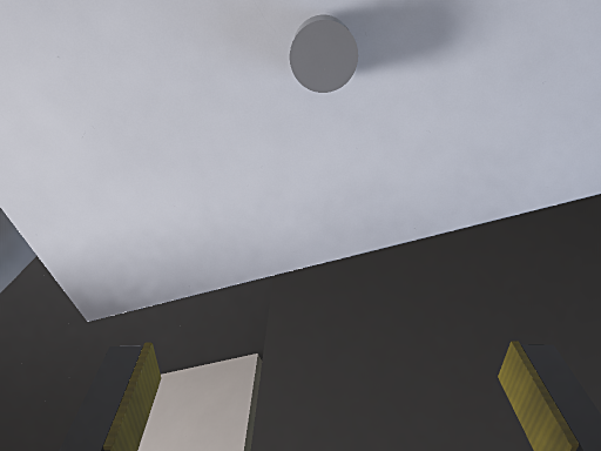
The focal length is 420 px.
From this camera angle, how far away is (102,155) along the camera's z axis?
253mm

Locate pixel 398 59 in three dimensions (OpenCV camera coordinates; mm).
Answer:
(51, -87, 222)

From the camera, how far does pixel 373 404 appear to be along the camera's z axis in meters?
0.568

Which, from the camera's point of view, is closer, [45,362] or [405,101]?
[405,101]

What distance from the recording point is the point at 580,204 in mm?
781

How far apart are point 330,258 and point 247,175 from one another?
0.080m

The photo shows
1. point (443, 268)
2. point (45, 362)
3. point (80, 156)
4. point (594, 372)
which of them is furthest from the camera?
point (45, 362)

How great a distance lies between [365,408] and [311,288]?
0.291m

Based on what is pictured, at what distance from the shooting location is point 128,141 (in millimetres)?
248

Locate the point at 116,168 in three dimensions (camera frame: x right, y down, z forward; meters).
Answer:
(-0.111, -0.034, 0.257)

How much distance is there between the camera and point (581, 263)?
0.661 metres

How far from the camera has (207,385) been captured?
1320 millimetres

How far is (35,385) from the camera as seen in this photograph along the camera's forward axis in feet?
4.862

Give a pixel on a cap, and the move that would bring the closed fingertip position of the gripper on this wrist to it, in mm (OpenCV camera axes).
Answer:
[323, 54], offset (1, -117, 69)

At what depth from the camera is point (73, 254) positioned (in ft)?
0.950

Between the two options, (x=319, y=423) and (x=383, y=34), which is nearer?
(x=383, y=34)

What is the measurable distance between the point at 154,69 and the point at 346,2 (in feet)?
0.348

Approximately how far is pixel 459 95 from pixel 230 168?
0.136 m
